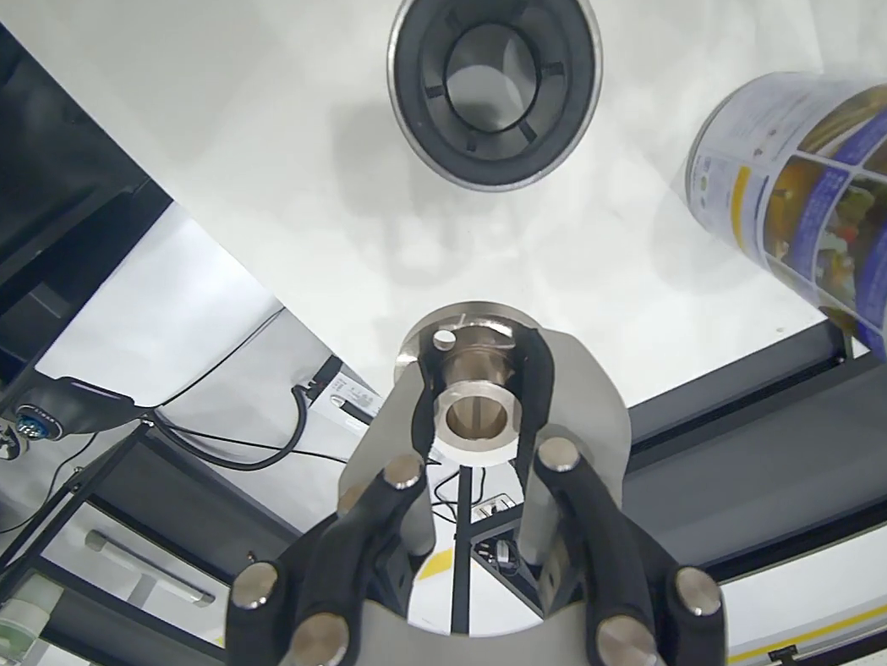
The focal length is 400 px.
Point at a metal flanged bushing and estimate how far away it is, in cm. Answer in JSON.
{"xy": [493, 49], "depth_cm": 14.4}
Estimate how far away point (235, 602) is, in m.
0.067
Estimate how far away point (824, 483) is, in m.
0.591
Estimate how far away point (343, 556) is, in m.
0.071
